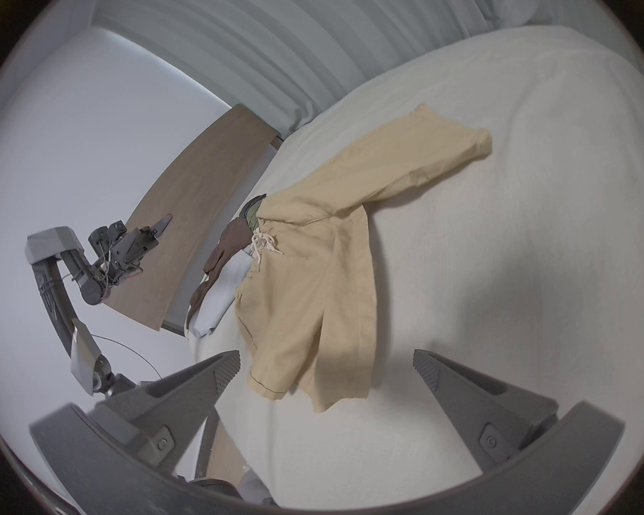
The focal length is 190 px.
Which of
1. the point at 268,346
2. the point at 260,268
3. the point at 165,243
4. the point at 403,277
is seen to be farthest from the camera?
the point at 165,243

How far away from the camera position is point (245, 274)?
44.3 cm

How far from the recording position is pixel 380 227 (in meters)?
0.212

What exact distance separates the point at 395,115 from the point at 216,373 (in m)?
0.500

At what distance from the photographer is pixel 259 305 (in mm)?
292

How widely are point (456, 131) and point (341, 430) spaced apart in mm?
358

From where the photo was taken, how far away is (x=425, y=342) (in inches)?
4.82

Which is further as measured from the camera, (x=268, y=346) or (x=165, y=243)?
(x=165, y=243)

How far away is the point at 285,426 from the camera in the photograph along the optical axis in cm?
16.2

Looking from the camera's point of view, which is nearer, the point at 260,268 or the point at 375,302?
the point at 375,302

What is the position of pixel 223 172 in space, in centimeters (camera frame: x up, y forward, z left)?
(51.9, 99.9, 60.3)

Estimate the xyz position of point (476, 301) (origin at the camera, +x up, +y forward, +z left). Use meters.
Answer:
(-0.032, 0.109, -0.112)

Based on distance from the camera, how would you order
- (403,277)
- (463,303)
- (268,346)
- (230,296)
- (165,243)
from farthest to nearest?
(165,243)
(230,296)
(268,346)
(403,277)
(463,303)

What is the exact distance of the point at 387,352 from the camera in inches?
5.48

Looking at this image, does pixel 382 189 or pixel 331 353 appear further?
pixel 382 189

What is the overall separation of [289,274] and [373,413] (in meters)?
0.217

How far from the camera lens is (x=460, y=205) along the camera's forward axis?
14.9cm

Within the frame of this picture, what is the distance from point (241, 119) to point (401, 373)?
1.569 m

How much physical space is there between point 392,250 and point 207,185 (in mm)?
1126

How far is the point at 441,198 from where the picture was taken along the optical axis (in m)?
0.168

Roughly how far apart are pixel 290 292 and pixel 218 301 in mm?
311

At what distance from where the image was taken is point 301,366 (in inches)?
6.96

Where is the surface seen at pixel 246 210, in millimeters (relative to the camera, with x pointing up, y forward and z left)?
(159, 595, 257)
